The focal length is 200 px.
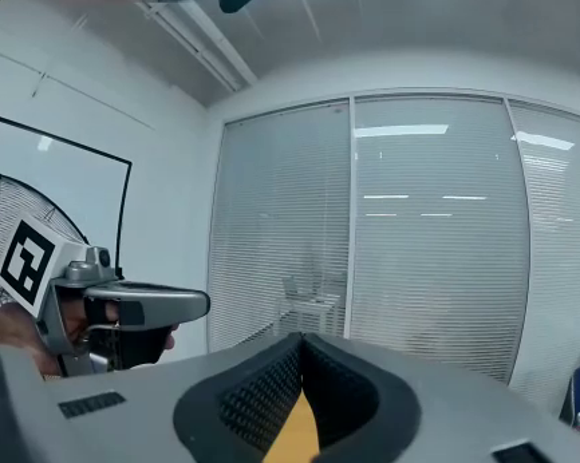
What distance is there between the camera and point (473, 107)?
986 millimetres

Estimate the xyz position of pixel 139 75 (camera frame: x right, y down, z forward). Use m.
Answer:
(-1.252, -1.284, 1.219)

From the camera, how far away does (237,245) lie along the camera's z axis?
1.578 metres

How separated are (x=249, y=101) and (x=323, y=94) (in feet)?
2.345

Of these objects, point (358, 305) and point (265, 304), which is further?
point (265, 304)

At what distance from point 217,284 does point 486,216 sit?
1.996 meters

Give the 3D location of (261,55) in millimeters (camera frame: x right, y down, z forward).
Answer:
(-315, -1855, 1740)

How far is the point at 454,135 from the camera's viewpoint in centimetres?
103.6

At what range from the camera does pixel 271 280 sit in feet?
4.703

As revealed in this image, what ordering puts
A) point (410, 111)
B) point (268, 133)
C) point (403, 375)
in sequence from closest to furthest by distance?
point (403, 375), point (410, 111), point (268, 133)

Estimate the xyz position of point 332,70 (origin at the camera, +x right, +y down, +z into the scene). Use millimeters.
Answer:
(347, -1363, 1422)

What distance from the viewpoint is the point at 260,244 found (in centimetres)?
150.0

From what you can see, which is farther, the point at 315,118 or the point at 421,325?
the point at 315,118

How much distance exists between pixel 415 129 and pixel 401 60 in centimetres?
69.0

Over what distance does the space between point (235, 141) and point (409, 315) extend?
190.7cm

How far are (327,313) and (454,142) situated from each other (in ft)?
4.647

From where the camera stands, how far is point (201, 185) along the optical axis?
1.787m

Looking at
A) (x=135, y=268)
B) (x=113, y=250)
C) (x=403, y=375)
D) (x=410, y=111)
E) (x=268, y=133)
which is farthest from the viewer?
(x=268, y=133)

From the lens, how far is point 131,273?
1.278m

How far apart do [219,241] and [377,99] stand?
1.673 m

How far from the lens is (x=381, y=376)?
59 mm

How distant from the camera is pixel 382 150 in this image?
122.0 centimetres

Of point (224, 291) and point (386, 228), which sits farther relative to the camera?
point (224, 291)
